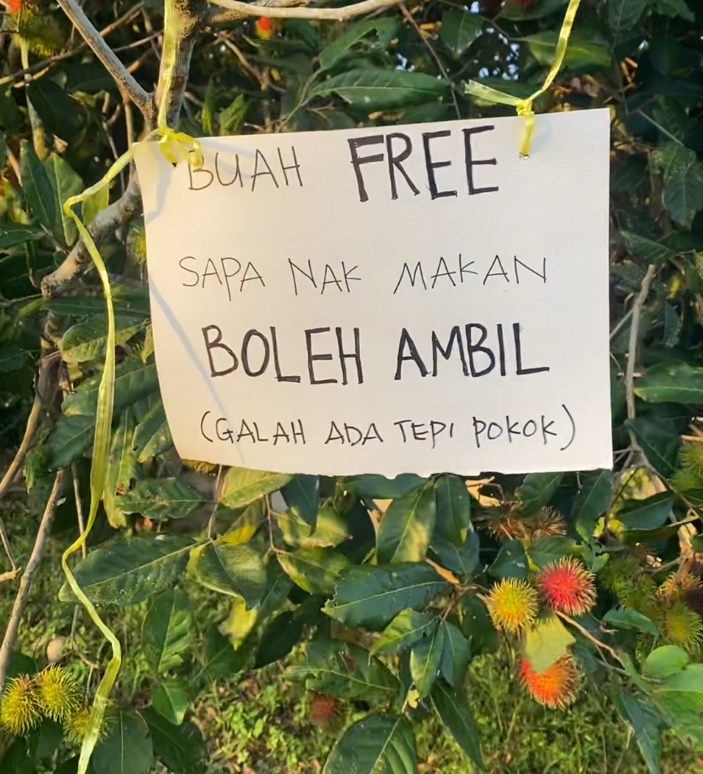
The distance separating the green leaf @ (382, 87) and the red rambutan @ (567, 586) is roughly 388mm.
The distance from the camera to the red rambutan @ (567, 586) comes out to 679mm.
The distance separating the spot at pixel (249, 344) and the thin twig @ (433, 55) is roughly 371mm.
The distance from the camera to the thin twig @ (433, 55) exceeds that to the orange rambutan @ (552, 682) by 128mm.
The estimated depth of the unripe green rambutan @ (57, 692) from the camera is 682mm.
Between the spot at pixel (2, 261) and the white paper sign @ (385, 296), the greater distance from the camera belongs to the spot at pixel (2, 261).
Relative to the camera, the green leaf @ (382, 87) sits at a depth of 689mm.
